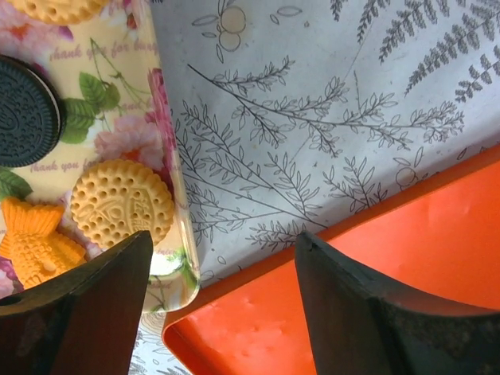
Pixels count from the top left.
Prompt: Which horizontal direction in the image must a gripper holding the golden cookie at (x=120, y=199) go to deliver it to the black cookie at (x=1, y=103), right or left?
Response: left

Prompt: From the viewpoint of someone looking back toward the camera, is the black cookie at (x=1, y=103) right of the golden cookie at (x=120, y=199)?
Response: yes

